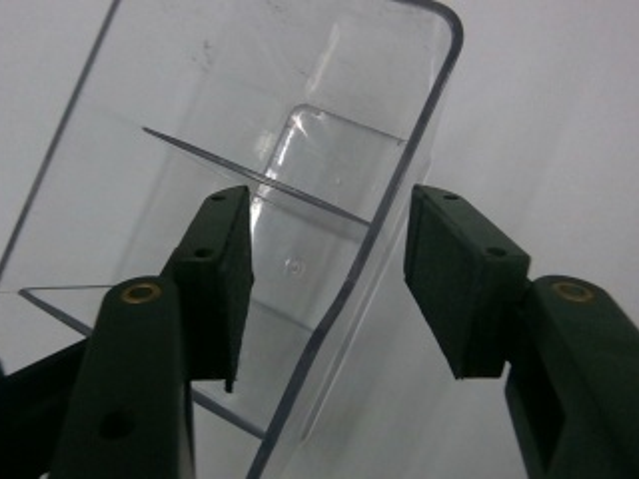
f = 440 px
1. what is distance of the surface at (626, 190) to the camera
Somewhere near 15.9 cm.
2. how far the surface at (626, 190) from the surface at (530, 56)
They're about 6.1 cm apart.
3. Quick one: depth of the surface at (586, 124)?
The camera is 16.3 cm from the surface at (586, 124).
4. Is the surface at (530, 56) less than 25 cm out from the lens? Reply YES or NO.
YES
